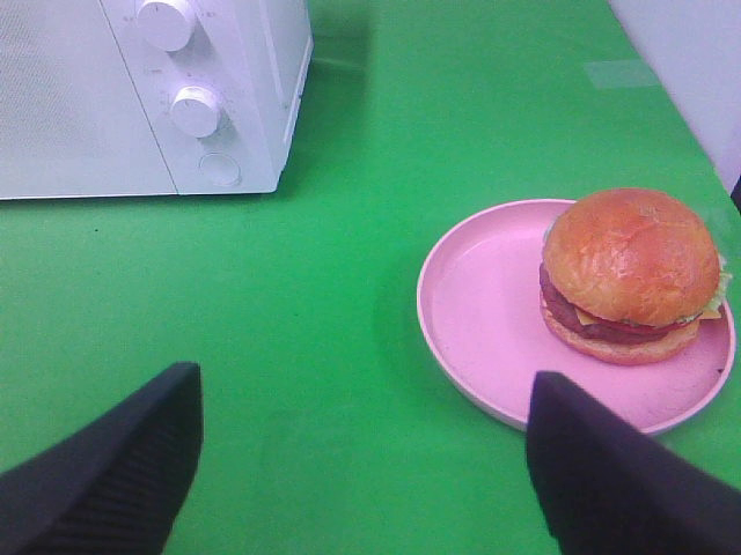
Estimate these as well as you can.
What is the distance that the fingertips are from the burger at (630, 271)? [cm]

around 25.5 cm

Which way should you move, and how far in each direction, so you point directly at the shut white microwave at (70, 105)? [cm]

23.1 cm to the left and 1.9 cm up

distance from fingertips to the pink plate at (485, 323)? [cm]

around 30.9 cm

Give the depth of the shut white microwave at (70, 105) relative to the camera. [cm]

around 46.2 cm

